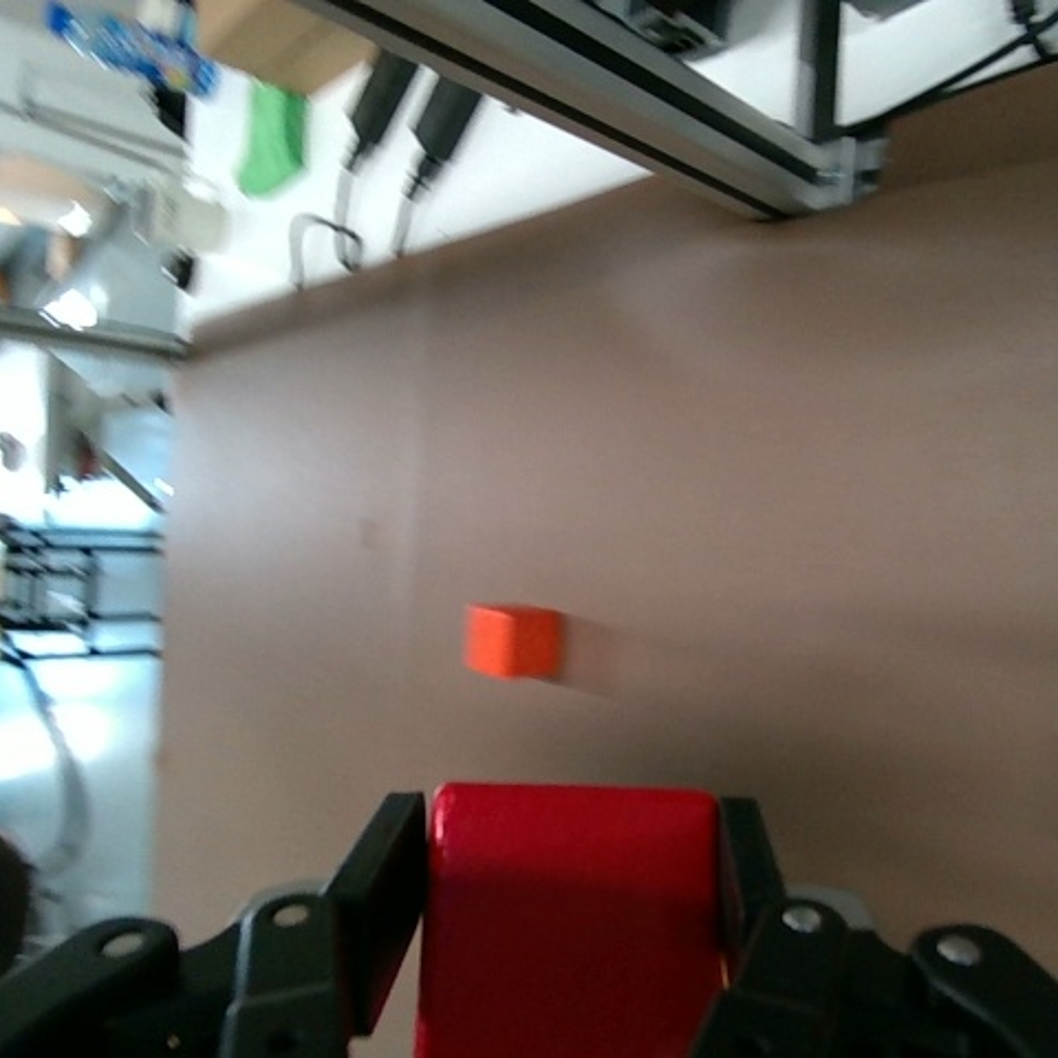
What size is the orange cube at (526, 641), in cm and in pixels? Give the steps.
Actual span: about 7.3 cm
Edges: (466, 641), (560, 641)
Apparent span = 560 - 466 = 94 px
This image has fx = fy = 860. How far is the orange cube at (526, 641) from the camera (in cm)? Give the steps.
Distance = focal length * actual span / apparent span = 860 * 7.3 / 94 = 66.8 cm
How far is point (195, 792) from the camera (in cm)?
121.3
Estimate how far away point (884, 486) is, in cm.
46.6
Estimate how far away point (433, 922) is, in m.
0.141
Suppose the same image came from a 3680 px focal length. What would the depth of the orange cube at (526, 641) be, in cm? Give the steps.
Distance = focal length * actual span / apparent span = 3680 * 7.3 / 94 = 285.8 cm
